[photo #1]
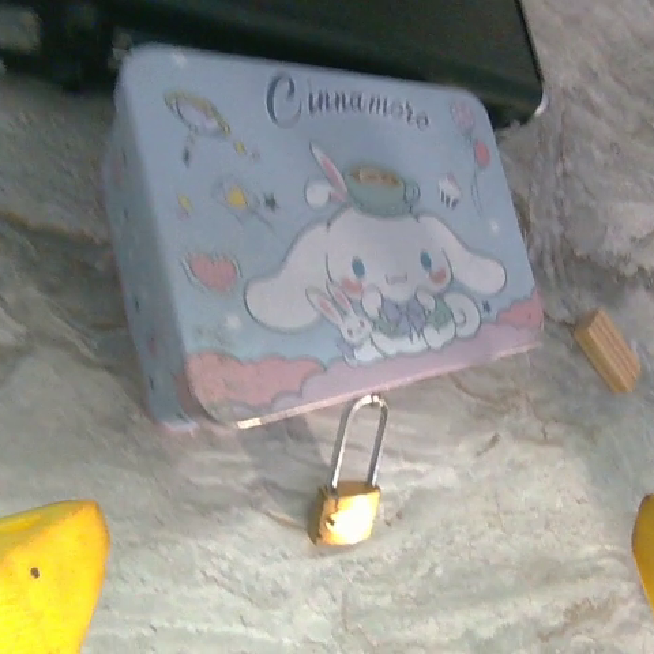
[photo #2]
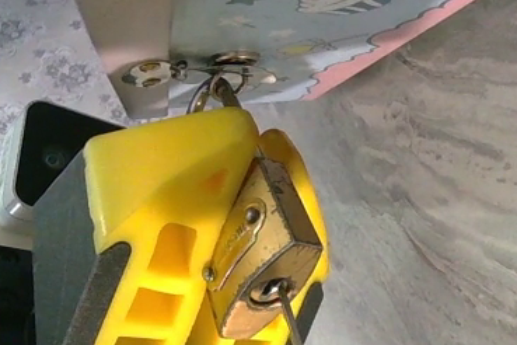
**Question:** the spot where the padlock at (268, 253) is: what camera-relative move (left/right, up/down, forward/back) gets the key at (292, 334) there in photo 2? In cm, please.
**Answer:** Left 0.4 cm, up 1.7 cm, back 0.7 cm.

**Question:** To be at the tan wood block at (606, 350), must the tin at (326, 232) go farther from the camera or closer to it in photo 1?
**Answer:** Farther.

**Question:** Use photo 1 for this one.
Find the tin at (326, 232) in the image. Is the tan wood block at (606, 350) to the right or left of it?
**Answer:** Right.

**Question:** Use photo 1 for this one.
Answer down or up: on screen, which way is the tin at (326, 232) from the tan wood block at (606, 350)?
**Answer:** Up.

